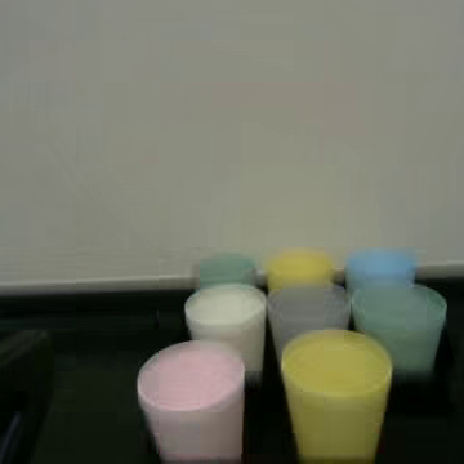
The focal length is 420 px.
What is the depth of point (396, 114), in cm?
51.8
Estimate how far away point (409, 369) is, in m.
0.38
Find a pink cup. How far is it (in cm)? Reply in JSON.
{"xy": [191, 378], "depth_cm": 33.9}
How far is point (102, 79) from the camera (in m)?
0.53
